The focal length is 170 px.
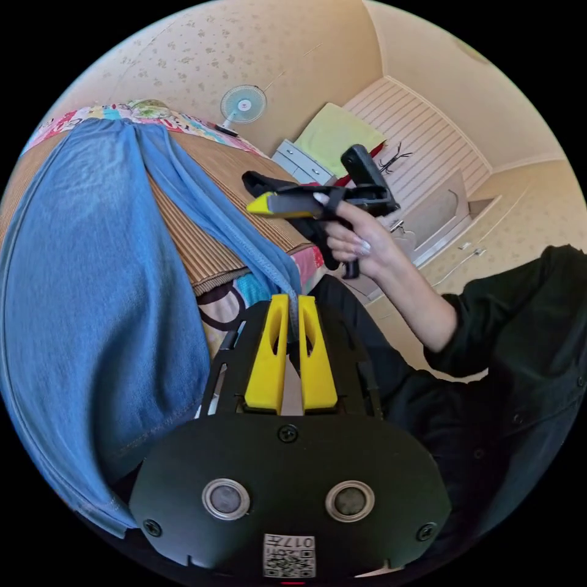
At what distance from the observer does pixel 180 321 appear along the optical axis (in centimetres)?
12.6

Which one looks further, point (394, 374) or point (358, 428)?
point (394, 374)

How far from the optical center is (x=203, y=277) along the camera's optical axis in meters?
0.169

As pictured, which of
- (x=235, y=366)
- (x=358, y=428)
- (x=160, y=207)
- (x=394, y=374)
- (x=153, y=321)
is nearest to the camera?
(x=358, y=428)

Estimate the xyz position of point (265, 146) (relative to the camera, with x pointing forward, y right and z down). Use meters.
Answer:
(1.675, -0.388, -1.976)

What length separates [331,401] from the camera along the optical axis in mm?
61

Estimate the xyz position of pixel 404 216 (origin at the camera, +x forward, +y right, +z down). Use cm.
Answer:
(174.4, 135.7, -103.2)

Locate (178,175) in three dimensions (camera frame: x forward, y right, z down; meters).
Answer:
(0.241, -0.233, -0.247)

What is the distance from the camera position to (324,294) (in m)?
0.448

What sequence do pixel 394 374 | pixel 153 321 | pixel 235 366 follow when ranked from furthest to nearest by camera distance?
pixel 394 374 > pixel 153 321 > pixel 235 366

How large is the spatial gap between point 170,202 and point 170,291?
193mm

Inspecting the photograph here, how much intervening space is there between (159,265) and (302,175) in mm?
2420

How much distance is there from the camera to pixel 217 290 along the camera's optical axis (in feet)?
0.583

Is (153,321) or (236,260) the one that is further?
(236,260)

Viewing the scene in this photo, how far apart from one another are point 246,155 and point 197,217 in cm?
93.7

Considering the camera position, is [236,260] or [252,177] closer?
[236,260]

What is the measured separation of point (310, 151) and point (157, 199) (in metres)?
2.472

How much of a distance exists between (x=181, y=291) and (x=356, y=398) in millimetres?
156

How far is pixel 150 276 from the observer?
0.384 ft

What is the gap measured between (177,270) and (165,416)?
130mm

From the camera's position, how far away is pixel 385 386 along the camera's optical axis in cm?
29.7

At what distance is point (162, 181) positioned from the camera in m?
0.211

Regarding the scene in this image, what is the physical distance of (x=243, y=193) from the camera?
1.325 ft
